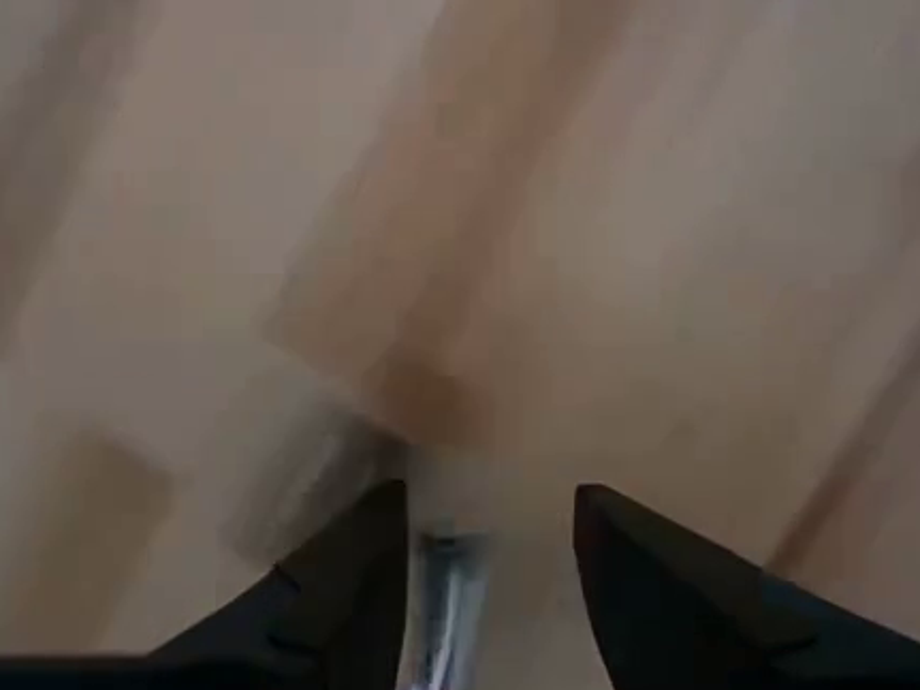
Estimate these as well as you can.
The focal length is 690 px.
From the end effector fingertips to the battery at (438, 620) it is 2 centimeters.
